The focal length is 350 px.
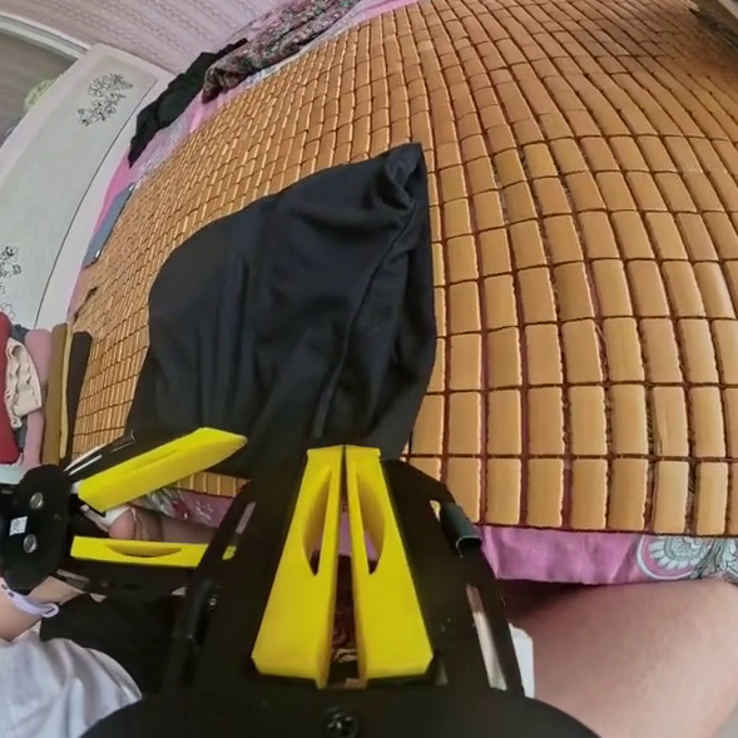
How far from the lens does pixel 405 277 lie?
0.229m

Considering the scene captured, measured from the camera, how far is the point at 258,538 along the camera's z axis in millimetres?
73

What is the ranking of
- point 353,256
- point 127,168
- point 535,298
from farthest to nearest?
point 127,168 → point 353,256 → point 535,298

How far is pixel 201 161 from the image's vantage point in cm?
55.8

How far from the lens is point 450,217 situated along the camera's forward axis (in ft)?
0.795

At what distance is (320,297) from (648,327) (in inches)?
7.90

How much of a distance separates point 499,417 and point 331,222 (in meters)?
0.178

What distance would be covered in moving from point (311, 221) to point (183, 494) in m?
0.287

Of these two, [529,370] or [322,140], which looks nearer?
[529,370]

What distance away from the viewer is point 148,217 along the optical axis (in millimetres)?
623

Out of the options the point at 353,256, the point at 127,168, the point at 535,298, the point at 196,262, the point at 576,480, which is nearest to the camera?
the point at 576,480

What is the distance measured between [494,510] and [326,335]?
14.9 cm

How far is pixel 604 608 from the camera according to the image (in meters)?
0.139

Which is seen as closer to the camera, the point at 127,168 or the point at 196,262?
the point at 196,262

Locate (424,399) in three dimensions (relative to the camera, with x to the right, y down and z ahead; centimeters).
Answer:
(3.3, 1.7, 20.7)

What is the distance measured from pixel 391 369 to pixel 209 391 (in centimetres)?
16.8

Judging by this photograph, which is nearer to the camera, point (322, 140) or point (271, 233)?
point (271, 233)

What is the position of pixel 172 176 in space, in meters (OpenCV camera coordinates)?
(-0.399, -0.432, 0.636)

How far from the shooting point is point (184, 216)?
19.46 inches

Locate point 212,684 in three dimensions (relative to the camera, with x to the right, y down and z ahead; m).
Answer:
(-0.027, 0.052, 0.039)

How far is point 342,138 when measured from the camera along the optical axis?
352 millimetres

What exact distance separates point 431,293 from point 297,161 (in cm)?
27.7

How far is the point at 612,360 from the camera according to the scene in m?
0.162
